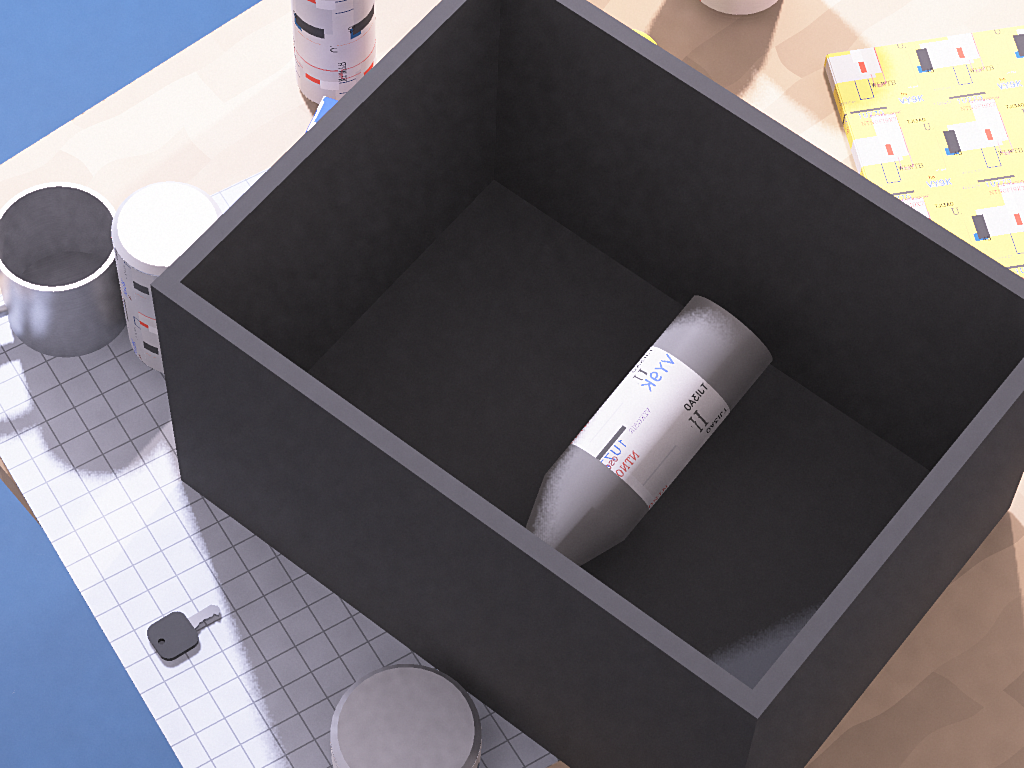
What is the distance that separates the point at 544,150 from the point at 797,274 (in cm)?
19.0

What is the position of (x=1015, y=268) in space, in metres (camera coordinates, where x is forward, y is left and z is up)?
(1.773, -0.317, 0.073)

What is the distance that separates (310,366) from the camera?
1728mm

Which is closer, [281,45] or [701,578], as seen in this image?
[701,578]

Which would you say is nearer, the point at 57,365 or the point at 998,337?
the point at 998,337

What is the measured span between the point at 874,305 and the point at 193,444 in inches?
15.81

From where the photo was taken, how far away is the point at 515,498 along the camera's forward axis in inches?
66.46

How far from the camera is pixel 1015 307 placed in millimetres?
1523

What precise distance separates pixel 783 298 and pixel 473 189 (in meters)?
0.228

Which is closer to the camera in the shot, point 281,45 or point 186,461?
point 186,461

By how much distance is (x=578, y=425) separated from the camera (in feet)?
5.625

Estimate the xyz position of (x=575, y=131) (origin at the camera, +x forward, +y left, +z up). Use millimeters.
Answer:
(1695, -38, 152)

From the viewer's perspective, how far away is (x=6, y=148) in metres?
2.613

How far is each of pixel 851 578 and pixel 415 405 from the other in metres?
0.384

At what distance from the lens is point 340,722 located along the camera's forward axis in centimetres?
157.7

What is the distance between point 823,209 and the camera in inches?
62.12

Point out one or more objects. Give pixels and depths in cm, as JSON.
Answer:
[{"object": "bottle", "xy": [647, 431], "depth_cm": 161.8}]

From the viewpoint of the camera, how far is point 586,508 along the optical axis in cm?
161.1
